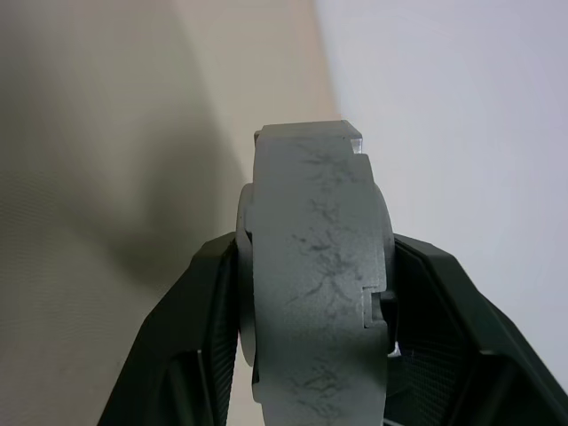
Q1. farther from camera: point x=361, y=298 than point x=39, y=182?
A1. no

